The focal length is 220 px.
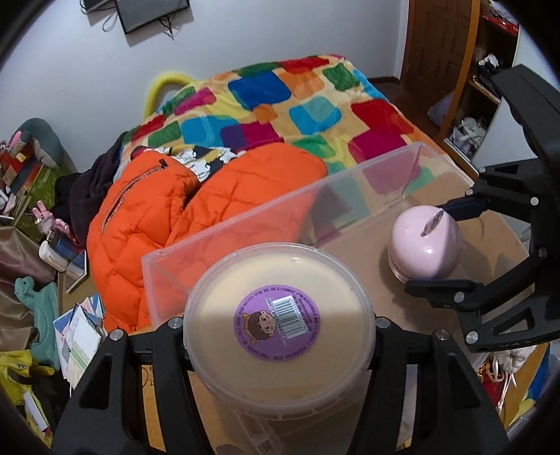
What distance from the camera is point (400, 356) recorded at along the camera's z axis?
0.05m

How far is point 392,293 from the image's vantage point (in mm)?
161

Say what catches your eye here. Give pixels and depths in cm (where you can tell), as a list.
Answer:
- pink gadget (425, 243): 12.6 cm
- brown tabletop (501, 231)
- purple label (279, 336): 6.7 cm
- clear plastic bin (245, 216)
- colourful patchwork blanket (298, 98): 53.6 cm
- orange puffer jacket (182, 216): 22.5 cm

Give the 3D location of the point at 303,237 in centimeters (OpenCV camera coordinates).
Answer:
(1.9, 1.0, 17.9)

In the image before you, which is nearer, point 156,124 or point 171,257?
point 171,257

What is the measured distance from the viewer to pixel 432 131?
4.088 ft

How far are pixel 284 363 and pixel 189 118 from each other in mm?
616

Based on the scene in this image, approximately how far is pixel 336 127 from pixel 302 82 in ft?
0.63

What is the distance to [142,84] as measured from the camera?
3.048 feet

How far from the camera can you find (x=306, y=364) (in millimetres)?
61

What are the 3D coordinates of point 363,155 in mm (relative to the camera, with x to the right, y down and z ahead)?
(188, -160, 443)

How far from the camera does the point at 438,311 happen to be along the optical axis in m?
0.14

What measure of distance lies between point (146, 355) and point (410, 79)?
2526 millimetres

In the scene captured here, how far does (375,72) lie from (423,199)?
7.335ft

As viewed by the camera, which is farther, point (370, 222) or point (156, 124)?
point (156, 124)

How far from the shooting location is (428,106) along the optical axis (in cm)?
144.5

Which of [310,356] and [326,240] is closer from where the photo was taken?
[310,356]

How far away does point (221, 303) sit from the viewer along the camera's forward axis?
0.246ft
